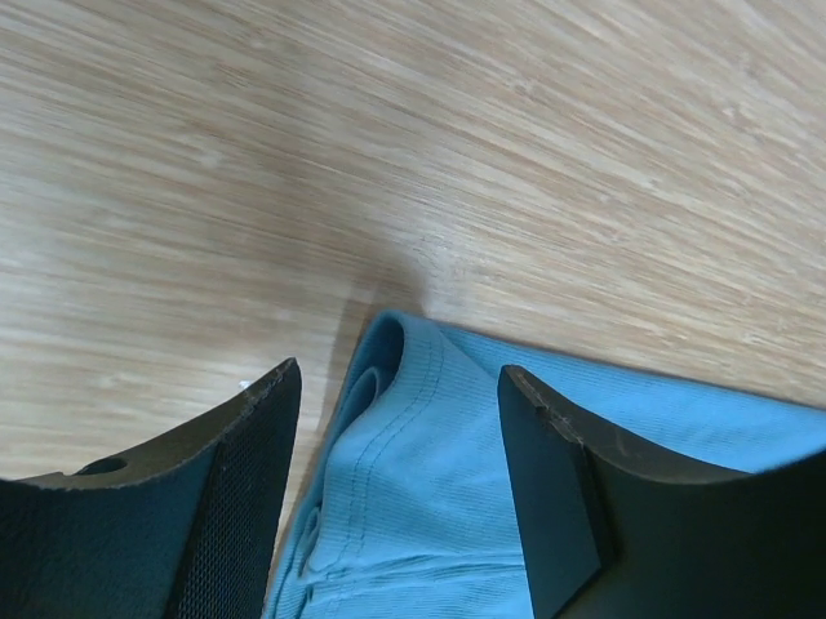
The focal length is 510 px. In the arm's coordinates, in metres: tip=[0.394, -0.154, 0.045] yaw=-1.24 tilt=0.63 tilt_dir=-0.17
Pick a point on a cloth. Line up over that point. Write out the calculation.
Cloth: pixel (403, 534)
Where the gripper would land: (383, 348)
Gap right in the picture ~ 0.003 m
Gap up in the picture ~ -0.070 m
Picture right, in the arm's axes = (cos(yaw), sin(yaw)) = (cos(-1.24), sin(-1.24)) = (0.325, -0.946)
Picture up, in the arm's axes = (-sin(yaw), cos(yaw)) = (0.946, 0.325)
Move = gap right * picture right + gap up * picture up = 0.003 * (0.325, -0.946) + (-0.070) * (0.946, 0.325) = (-0.065, -0.026) m
Target = tip + move = (0.394, -0.154) + (-0.065, -0.026) = (0.329, -0.180) m
Length of the move = sqrt((-0.065)**2 + (-0.026)**2) = 0.070 m
Lined up before moving (within 0.02 m)? 0.070 >= 0.02, so no
